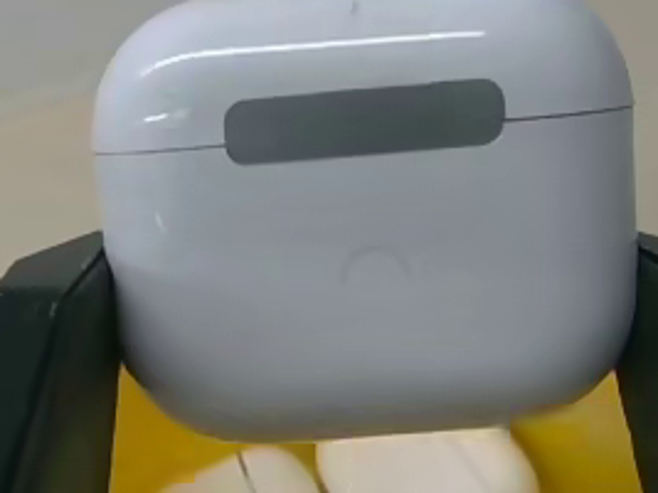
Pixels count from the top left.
From where this photo was taken, how far away is point (452, 213)? (Unit: inches) Roughly is fine.
3

What distance separates point (407, 183) from the camera? (Unit: inches) Roughly is fine.
3

Check whether the distance from the camera to the lidded white case at pixel (363, 200) exceeds 6 inches.
nope

Work out how far point (326, 151) is from the camera's viewpoint. (Unit: inches) Roughly is fine.
3

Quick one: depth of point (311, 168)? (Unit: inches) Roughly is fine.
3

camera to point (484, 284) distance pls
(Unit: inches) Roughly is fine.
3

Point (259, 269) — depth? (Unit: inches) Roughly is fine.
3

